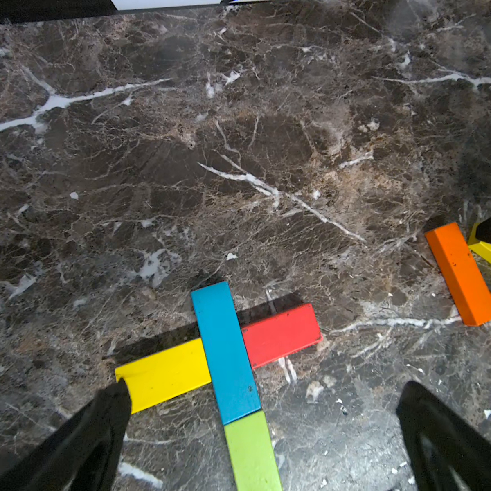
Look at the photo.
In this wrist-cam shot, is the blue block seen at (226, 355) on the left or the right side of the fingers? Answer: left
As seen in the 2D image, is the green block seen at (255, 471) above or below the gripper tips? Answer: below
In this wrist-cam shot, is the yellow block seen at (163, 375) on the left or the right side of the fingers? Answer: left
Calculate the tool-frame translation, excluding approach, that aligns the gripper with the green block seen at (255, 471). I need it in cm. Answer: left: 0.2 cm and down: 12.9 cm
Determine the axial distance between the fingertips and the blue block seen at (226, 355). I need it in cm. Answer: 8.1 cm
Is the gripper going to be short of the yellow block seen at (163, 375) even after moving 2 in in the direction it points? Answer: yes
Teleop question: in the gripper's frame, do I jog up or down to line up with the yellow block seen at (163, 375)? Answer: down
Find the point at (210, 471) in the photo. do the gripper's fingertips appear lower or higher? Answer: higher
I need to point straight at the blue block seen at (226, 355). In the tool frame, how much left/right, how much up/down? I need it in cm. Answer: left: 2.4 cm and down: 7.4 cm
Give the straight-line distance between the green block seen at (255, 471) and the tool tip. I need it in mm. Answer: 134 mm
